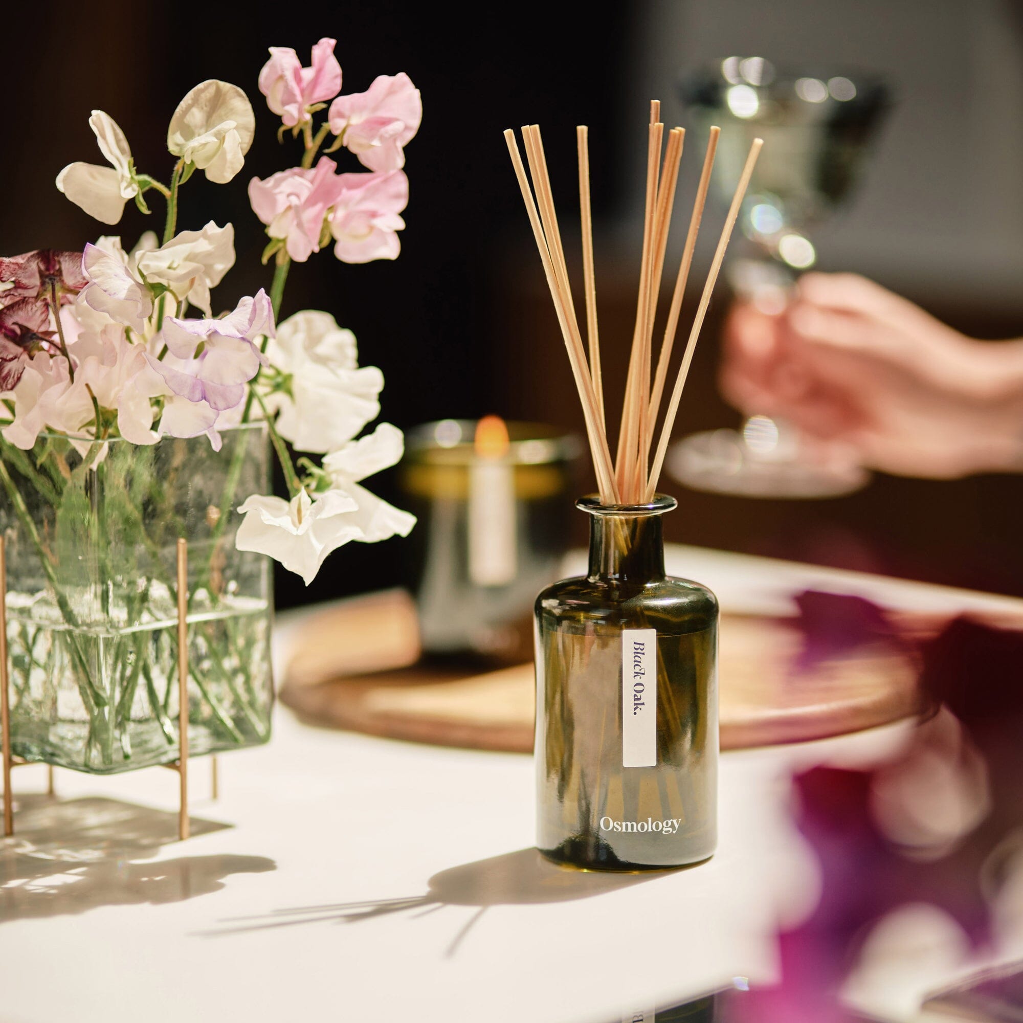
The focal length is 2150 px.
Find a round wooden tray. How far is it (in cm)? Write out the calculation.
Pixel: (510, 689)
Opposite edges: (285, 679), (914, 694)
Span in pixels = √((914 − 285)² + (694 − 679)²) = 629 px
True span ≈ 29.6 cm
Depth = focal length × true span / span in pixels = 2150 × 29.6 / 629 = 101.2 cm
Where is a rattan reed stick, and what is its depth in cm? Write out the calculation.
Pixel: (569, 339)
Opposite edges: (510, 131), (615, 502)
Span in pixels = √((615 − 510)² + (502 − 131)²) = 386 px
True span ≈ 14.3 cm
Depth = focal length × true span / span in pixels = 2150 × 14.3 / 386 = 79.7 cm
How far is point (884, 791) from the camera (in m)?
0.89
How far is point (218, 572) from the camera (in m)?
0.86
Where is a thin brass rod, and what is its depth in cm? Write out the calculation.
Pixel: (182, 685)
Opposite edges: (180, 538), (182, 839)
Span in pixels = √((182 − 180)² + (839 − 538)²) = 301 px
True span ≈ 11.6 cm
Depth = focal length × true span / span in pixels = 2150 × 11.6 / 301 = 82.9 cm
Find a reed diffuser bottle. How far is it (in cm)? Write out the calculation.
Pixel: (627, 597)
Opposite edges: (627, 867), (651, 106)
Span in pixels = √((651 − 627)² + (867 − 106)²) = 761 px
True span ≈ 28.1 cm
Depth = focal length × true span / span in pixels = 2150 × 28.1 / 761 = 79.4 cm
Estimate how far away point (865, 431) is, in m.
1.49
